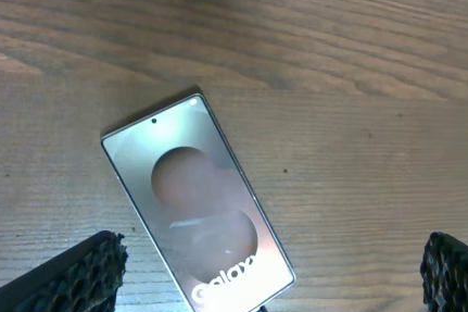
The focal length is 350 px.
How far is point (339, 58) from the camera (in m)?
0.32
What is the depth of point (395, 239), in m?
0.32
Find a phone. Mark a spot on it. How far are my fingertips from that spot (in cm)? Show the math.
Where the fingertips would meet: at (273, 254), depth ≈ 9.5 cm
Phone: at (171, 156), depth ≈ 26.2 cm
Forward = object depth - fingertip depth = 26.2 - 9.5 = 16.7 cm
Right of the fingertips ≈ -7.8 cm
Down from the fingertips ≈ -1.4 cm
Total distance = √(forward² + right² + down²) = √(16.7² + (-7.8)² + (-1.4)²) = 18.5 cm
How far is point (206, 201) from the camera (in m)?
0.27
